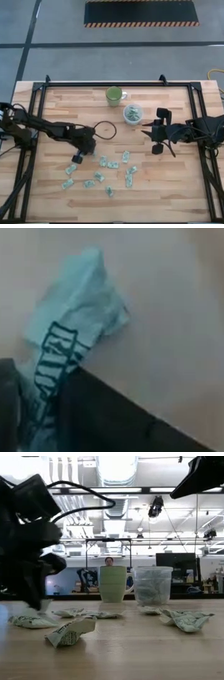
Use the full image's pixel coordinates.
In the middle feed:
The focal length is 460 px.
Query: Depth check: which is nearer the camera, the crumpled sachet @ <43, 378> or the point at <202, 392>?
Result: That would be the crumpled sachet @ <43, 378>.
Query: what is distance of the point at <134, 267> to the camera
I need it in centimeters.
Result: Roughly 12.3 cm.
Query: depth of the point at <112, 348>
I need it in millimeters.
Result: Estimated at 119 mm.
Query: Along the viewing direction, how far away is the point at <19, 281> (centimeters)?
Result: I'd estimate 11.6 cm.
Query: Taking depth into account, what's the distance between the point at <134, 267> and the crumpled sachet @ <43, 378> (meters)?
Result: It comes to 0.041 m.
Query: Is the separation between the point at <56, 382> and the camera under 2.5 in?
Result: no
